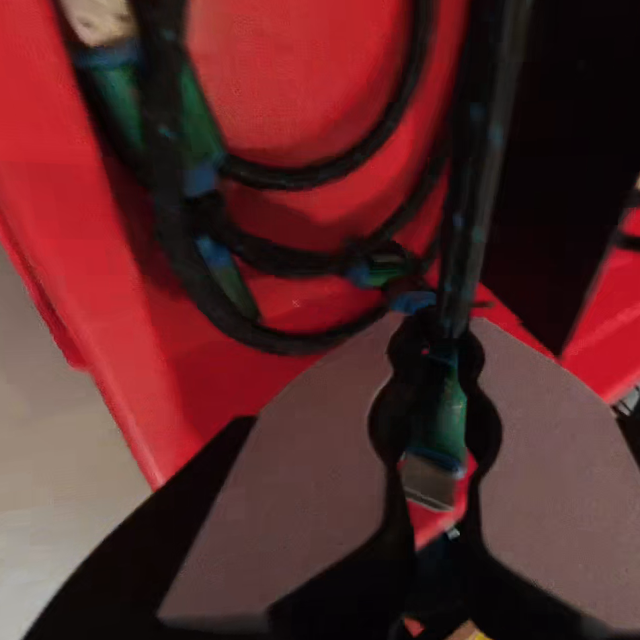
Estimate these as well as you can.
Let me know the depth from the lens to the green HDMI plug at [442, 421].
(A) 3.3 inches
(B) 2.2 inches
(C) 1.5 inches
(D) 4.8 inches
D
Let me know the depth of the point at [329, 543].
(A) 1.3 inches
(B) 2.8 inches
B
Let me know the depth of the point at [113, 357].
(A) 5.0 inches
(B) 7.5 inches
A
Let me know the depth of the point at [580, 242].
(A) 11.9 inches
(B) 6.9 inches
B
